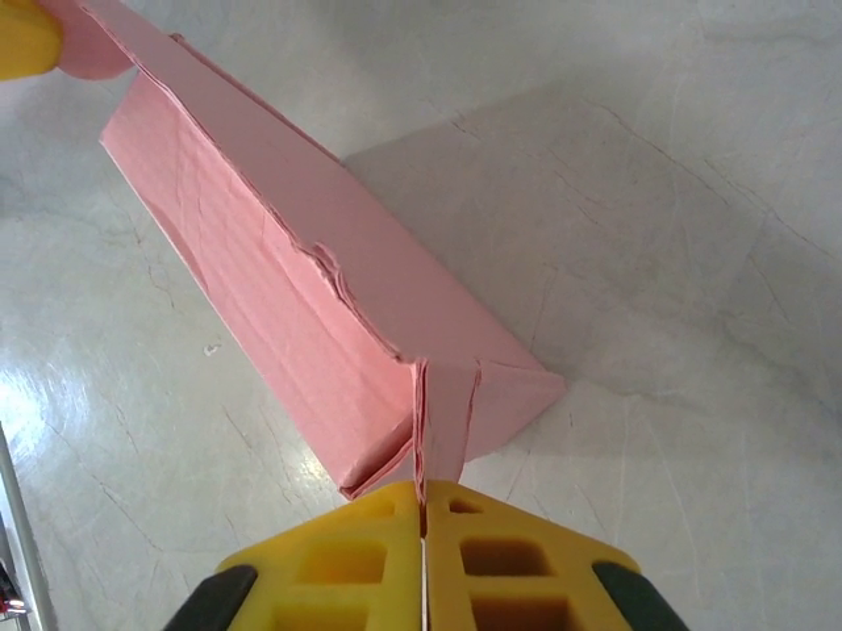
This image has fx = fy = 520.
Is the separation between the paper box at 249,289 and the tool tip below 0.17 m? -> yes
